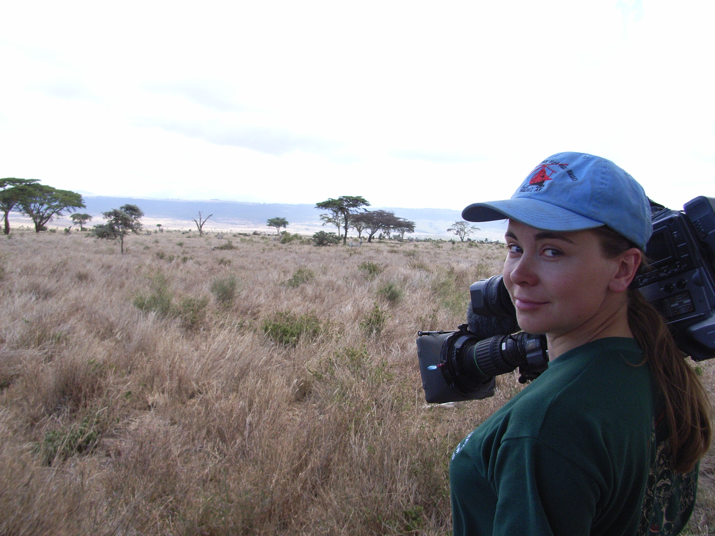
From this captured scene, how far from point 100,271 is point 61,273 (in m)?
0.76

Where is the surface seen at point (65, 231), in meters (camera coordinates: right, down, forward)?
(-30.90, -3.85, 39.66)

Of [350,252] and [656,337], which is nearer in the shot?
[656,337]

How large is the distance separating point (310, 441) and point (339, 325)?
2558mm

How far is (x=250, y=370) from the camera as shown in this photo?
3.62 metres

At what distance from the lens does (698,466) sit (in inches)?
45.3

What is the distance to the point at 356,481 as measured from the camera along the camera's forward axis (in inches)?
83.1

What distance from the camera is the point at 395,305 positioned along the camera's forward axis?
6609 millimetres

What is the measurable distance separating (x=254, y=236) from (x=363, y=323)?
43.2m

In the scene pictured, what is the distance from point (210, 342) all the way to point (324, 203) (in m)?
37.6

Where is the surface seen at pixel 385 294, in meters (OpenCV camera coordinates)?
(0.51, 0.48, 6.91)

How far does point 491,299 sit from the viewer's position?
1.49m

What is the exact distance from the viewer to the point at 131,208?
66.8ft

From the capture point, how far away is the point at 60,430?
8.26 feet

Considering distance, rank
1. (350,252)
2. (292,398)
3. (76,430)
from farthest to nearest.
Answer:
1. (350,252)
2. (292,398)
3. (76,430)

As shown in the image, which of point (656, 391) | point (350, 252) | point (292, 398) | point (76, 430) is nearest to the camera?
point (656, 391)

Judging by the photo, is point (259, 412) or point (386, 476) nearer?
point (386, 476)

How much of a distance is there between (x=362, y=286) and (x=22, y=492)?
6355 mm

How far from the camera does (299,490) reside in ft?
6.82

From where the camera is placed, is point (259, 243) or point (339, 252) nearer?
point (339, 252)

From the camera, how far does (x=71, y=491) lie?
1.93 meters

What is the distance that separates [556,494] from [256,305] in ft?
19.4

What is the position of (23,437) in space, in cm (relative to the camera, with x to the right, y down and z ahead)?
(-223, 113, 250)
